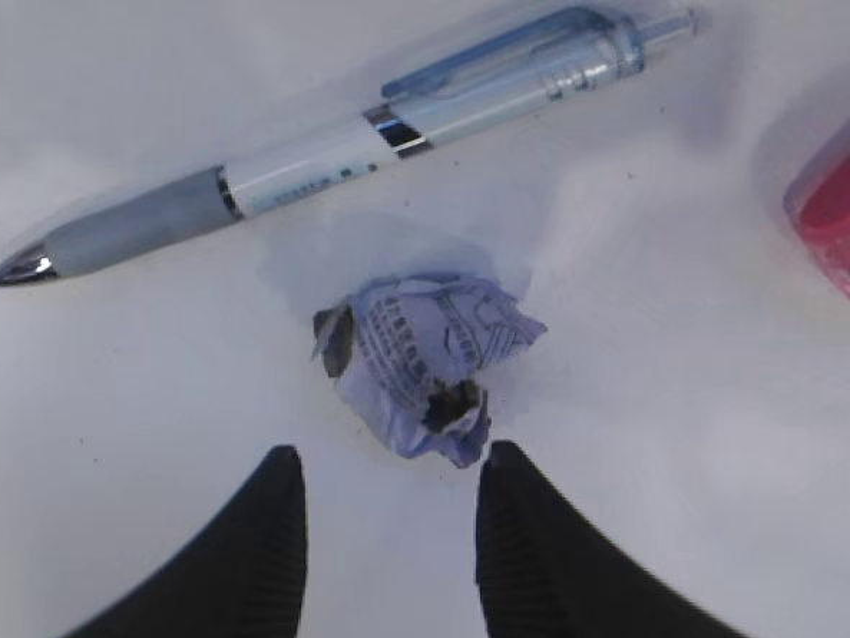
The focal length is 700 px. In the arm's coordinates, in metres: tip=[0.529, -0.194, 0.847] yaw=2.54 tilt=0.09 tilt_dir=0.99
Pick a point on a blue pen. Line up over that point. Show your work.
Blue pen: at (574, 50)
Where the gripper would land: (384, 379)
Gap right in the picture ≈ 0.036 m
Gap up in the picture ≈ 0.060 m
Picture right, in the arm's axes = (cos(yaw), sin(yaw)) = (cos(2.54), sin(2.54)) = (-0.824, 0.566)
Picture up, in the arm's axes = (-sin(yaw), cos(yaw)) = (-0.566, -0.824)
Move = gap right × picture right + gap up × picture up = 0.036 × (-0.824, 0.566) + 0.060 × (-0.566, -0.824) = (-0.064, -0.029) m
New position = tip + move = (0.529, -0.194) + (-0.064, -0.029) = (0.465, -0.223) m
Distance to move = √((-0.064)² + (-0.029)²) = 0.070 m
Already lined up (within 0.02 m)? 0.070 ≥ 0.02, so no
